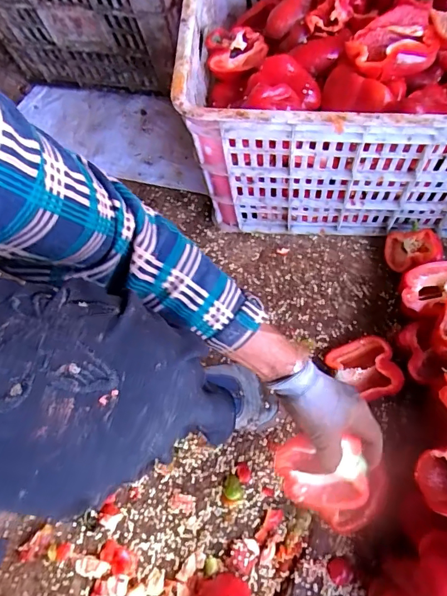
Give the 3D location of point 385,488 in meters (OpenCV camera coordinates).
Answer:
(0.208, 0.240, 0.548)

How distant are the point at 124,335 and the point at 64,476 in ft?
0.212

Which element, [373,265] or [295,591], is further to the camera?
[373,265]

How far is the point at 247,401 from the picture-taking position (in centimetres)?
60.8

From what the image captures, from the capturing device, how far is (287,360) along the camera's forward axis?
16.78 inches

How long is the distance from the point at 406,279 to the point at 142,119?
0.562m

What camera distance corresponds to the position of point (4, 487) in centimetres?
19.5

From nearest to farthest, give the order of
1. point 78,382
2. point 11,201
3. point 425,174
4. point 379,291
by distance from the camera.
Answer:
1. point 78,382
2. point 11,201
3. point 425,174
4. point 379,291

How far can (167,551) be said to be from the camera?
1.985ft

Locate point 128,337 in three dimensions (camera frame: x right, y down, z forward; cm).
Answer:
(-4.5, 1.8, 22.5)

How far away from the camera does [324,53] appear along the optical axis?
527 millimetres

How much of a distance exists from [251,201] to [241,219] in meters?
0.061

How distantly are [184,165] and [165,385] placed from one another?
0.616 metres

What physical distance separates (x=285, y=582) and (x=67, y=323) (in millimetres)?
527

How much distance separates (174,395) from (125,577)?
1.546 ft

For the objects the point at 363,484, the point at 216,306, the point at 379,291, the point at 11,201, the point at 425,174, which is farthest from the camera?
the point at 379,291

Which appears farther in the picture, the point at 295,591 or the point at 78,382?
the point at 295,591

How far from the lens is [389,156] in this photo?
50.5 centimetres

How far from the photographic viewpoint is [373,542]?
0.547 metres

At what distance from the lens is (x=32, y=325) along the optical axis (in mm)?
206

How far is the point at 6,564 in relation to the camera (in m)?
0.620

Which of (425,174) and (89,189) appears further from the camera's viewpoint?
(425,174)

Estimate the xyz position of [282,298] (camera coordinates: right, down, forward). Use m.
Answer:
(0.098, -0.002, 0.694)
